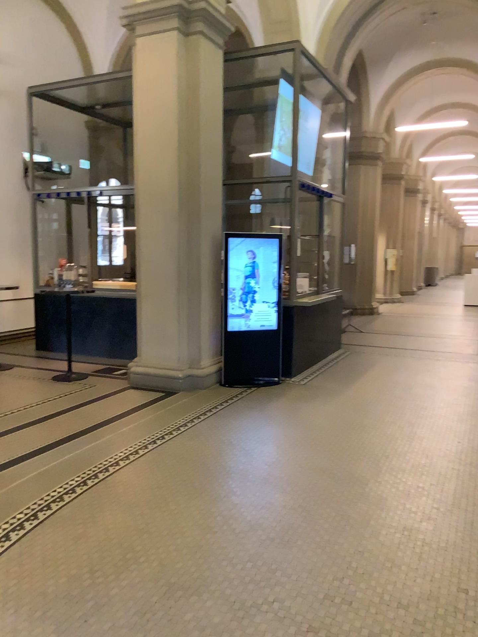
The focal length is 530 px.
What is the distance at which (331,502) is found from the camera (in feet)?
10.9

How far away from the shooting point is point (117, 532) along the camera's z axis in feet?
9.57

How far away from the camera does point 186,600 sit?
2361 mm

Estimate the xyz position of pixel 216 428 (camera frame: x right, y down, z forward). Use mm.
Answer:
(-191, 1039, 4723)

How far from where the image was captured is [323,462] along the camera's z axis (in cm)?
393

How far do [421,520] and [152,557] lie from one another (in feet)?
5.13

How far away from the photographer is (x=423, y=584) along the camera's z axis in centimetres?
249

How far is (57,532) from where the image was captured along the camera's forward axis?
9.56ft

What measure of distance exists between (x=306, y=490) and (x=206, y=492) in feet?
2.14

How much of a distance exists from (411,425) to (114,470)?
8.40ft

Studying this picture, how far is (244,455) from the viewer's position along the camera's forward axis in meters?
4.07

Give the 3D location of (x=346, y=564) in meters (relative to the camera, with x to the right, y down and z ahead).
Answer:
(0.54, 1.26, 2.64)

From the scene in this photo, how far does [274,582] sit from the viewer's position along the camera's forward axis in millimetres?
2494

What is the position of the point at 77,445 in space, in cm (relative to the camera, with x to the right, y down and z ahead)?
(-128, 107, 422)

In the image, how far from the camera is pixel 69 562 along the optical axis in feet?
8.66
